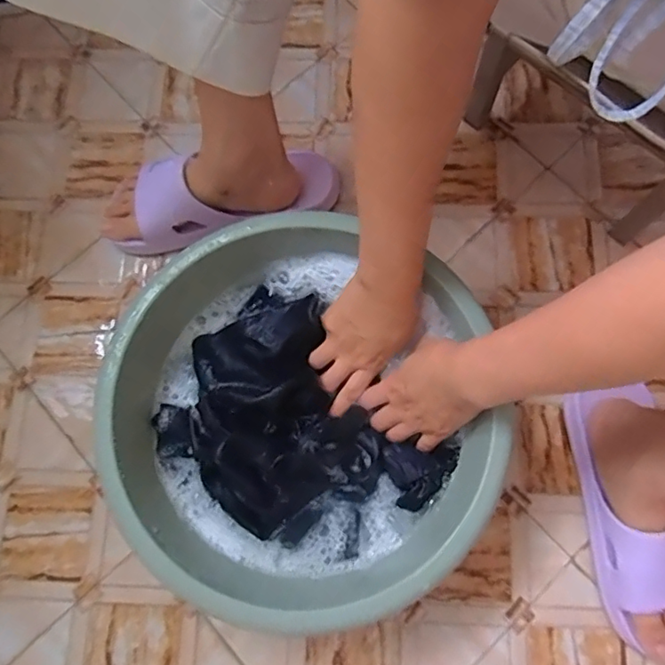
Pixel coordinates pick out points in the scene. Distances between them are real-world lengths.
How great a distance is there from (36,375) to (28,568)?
7.75 inches

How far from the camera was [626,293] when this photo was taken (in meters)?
0.30

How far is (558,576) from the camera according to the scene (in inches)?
20.71

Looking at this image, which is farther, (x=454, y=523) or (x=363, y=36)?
(x=454, y=523)

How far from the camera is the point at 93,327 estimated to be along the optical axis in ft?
2.03

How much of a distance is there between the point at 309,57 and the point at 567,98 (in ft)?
1.03

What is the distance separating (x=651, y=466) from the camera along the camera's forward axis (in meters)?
0.45

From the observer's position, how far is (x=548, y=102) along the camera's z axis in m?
0.65

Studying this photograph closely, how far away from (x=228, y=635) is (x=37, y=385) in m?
0.33

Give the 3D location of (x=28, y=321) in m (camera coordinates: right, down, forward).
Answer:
(-0.341, -0.012, 0.610)

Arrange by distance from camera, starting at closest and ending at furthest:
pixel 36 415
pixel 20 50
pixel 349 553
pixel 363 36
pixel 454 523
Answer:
pixel 363 36
pixel 454 523
pixel 349 553
pixel 36 415
pixel 20 50

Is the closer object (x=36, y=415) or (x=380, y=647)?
(x=380, y=647)

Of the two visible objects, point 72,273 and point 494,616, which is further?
point 72,273

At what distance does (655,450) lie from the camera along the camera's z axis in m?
0.45

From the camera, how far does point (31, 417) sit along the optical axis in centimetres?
58.5

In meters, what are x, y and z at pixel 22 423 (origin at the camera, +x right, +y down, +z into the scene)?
(-0.332, 0.098, 0.584)

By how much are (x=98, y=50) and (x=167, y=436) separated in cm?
52.1

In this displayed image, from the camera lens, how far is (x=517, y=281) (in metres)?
0.60

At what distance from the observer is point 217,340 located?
0.51 meters

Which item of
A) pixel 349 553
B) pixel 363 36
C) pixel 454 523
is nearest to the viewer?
pixel 363 36

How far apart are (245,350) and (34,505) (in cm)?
28.1

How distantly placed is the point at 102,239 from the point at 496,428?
48.2cm

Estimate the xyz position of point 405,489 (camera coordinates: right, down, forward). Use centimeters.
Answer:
(6.6, 14.1, 48.7)
